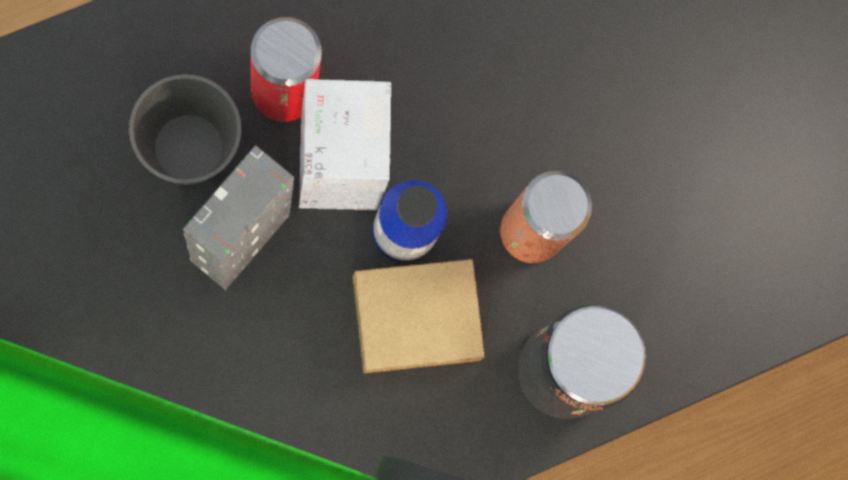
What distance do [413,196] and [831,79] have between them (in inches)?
16.11

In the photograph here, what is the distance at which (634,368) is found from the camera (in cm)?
134.9

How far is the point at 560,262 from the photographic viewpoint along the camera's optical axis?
1505 mm

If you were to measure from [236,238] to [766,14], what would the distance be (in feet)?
1.725

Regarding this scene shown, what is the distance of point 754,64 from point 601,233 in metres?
0.198

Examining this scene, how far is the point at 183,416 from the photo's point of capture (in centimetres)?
96.4

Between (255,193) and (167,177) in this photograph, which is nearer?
(255,193)

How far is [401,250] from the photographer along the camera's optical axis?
1.432 meters

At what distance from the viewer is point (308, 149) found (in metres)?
1.358

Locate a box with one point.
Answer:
[239,217]

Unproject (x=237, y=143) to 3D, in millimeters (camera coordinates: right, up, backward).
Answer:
(-145, 75, -1416)

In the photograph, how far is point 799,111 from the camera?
1.543m

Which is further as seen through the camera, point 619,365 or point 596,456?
point 596,456

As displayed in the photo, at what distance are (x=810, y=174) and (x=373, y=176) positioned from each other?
1.322 feet

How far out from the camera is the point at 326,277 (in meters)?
1.486

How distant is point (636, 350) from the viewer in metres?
1.351

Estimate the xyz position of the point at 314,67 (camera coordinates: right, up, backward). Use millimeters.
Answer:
(-82, 130, -1376)

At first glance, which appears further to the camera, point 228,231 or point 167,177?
point 167,177
